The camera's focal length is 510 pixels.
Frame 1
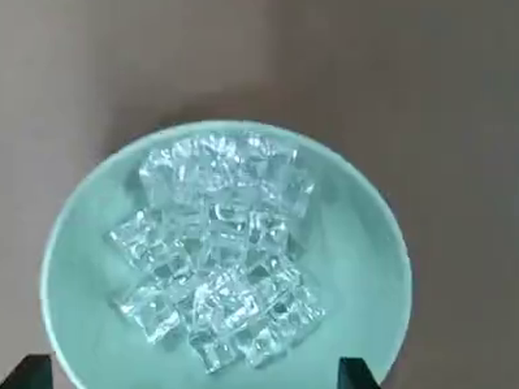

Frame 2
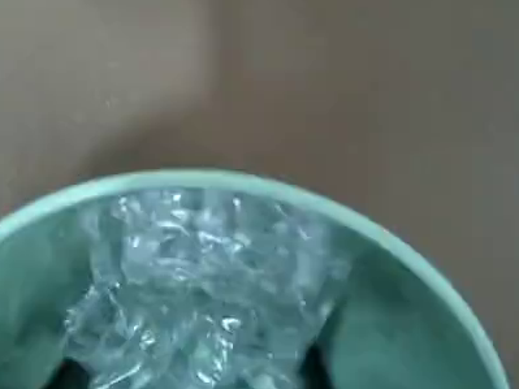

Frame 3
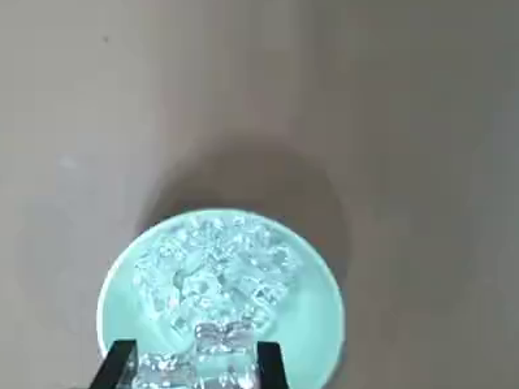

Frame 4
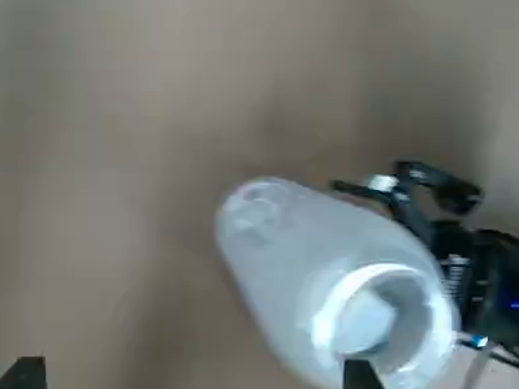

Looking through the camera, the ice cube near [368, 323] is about 29.0 centimeters away.
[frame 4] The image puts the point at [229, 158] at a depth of 44.2 centimeters.
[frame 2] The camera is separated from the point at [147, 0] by 13.4 centimeters.
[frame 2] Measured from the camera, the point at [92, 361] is 13.9 centimeters away.
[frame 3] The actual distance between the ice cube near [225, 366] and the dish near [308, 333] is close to 16.2 centimeters.
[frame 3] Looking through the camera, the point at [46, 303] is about 32.5 centimeters away.
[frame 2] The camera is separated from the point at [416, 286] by 13.2 centimeters.
